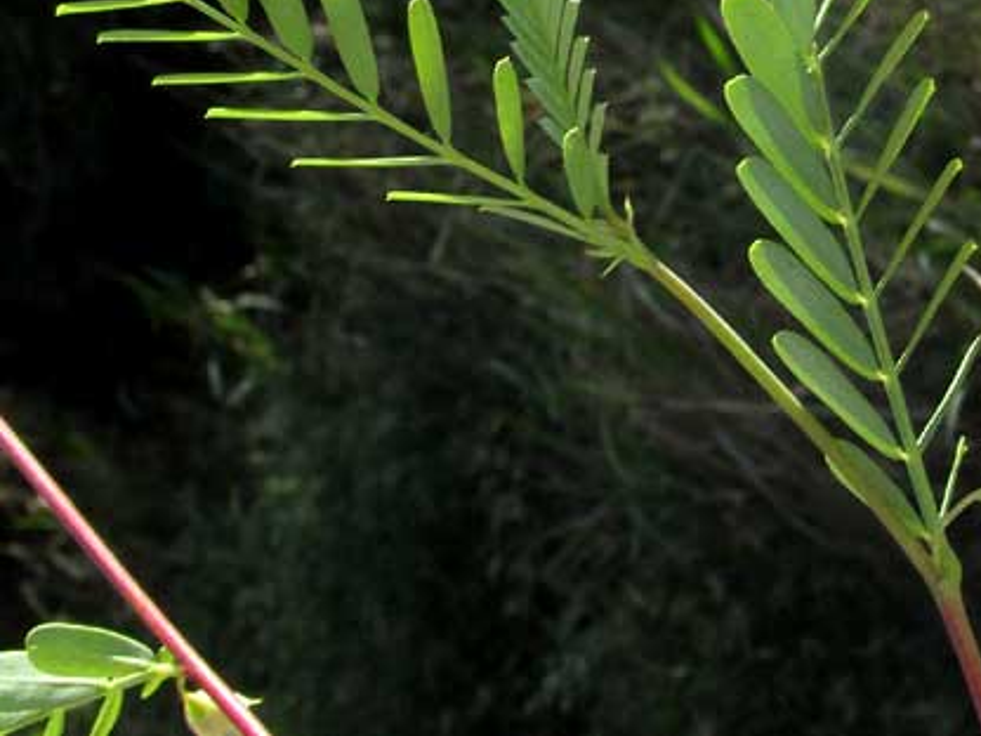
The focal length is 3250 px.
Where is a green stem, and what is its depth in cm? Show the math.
Pixel: (883, 340)
Endpoints: (812, 57), (939, 562)
Size in pixels = sqrt((939 - 812)**2 + (562 - 57)**2) = 521 px
True size ~ 3.2 cm
Distance from the camera = focal length * true size / size in pixels = 3250 * 3.2 / 521 = 20.0 cm
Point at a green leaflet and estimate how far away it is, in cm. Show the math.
Pixel: (284, 114)
Endpoints: (203, 114), (371, 119)
Size in pixels = sqrt((371 - 203)**2 + (119 - 114)**2) = 168 px
True size ~ 1.1 cm
Distance from the camera = focal length * true size / size in pixels = 3250 * 1.1 / 168 = 21.3 cm
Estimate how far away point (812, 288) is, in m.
0.212
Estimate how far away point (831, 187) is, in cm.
21.6
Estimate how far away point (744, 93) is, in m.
0.207
